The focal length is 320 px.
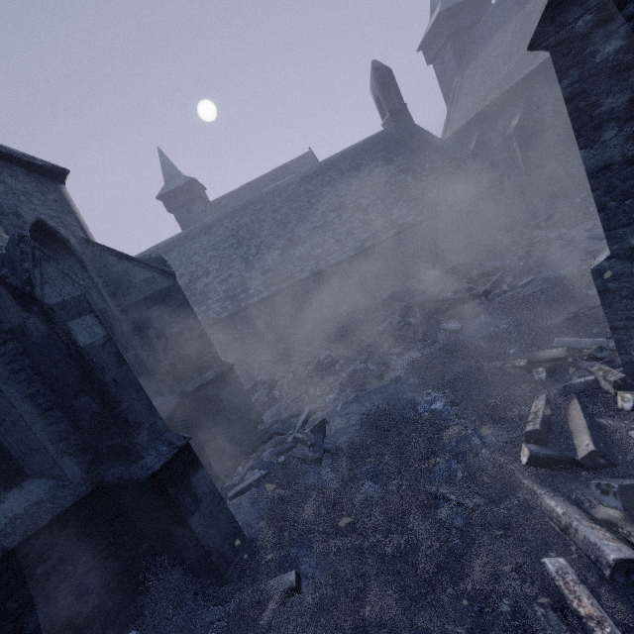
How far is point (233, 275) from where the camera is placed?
1830 centimetres

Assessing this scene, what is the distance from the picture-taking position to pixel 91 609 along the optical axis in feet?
13.4

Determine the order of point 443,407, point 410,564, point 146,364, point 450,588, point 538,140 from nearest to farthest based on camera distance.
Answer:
point 450,588 → point 410,564 → point 443,407 → point 146,364 → point 538,140

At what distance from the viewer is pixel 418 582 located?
3.35m

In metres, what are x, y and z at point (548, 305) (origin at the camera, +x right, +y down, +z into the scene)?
(5.71, -0.28, 7.82)

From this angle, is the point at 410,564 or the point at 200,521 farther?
the point at 200,521

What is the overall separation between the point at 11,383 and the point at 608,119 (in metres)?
7.46

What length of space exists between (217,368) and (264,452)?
230 centimetres

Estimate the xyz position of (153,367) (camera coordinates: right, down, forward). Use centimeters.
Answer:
(-353, 108, 683)

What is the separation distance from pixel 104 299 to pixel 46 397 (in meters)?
2.57

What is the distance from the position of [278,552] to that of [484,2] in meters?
35.7

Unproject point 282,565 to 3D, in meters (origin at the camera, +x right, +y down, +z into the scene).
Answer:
(-0.49, 3.53, 4.52)

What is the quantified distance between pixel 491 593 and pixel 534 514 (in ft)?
3.08

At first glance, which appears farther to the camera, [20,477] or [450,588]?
[20,477]

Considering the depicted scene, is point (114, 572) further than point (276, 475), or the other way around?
point (276, 475)

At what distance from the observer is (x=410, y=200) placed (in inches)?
688

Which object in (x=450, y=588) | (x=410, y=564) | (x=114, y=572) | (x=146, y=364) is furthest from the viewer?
(x=146, y=364)

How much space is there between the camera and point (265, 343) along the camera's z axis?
1739 cm

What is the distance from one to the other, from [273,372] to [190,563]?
320 inches

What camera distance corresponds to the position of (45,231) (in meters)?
5.62

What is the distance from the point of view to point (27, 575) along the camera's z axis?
3.82 m

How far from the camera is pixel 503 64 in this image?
18938 millimetres

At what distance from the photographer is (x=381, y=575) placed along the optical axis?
3.54 meters
